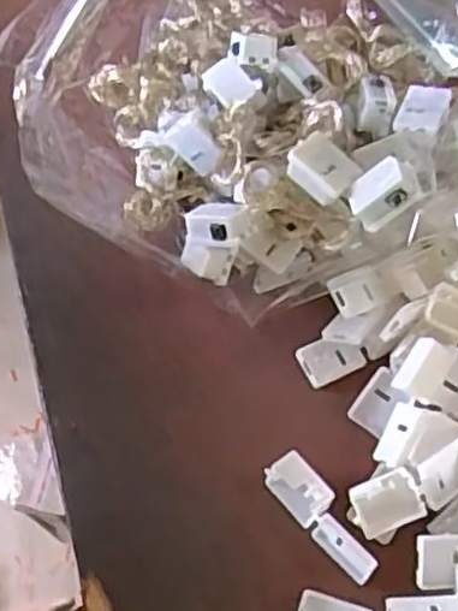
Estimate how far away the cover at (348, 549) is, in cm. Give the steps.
Endpoints: (316, 520), (371, 576)
Actual span ≈ 3.0 cm
Span in pixels = sqrt((371 - 316)^2 + (576 - 520)^2) = 78 px
Focal length ≈ 790 px
Depth = focal length * actual span / span in pixels = 790 * 3.0 / 78 = 30.4 cm
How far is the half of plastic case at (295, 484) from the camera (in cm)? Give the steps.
Endpoints: (275, 461), (322, 515)
Actual span ≈ 2.9 cm
Span in pixels = sqrt((322 - 275)^2 + (515 - 461)^2) = 72 px
Depth = focal length * actual span / span in pixels = 790 * 2.9 / 72 = 31.8 cm
